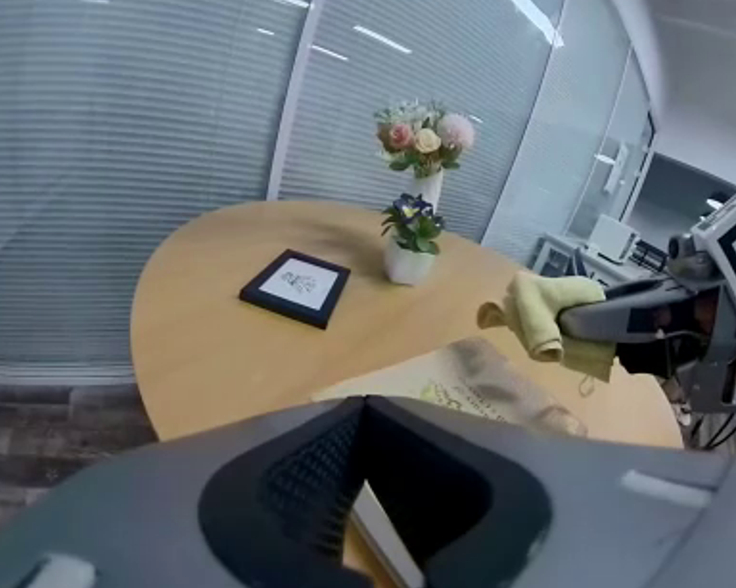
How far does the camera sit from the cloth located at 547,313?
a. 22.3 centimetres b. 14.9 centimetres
a
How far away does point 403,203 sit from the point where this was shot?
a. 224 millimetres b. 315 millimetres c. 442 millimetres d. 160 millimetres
c
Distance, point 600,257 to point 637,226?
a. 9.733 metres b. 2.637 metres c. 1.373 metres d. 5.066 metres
b
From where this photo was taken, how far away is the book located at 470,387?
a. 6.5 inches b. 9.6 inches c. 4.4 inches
b
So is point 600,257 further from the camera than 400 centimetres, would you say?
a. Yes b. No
b
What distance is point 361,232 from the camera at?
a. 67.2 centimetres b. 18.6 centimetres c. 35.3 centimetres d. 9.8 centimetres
a
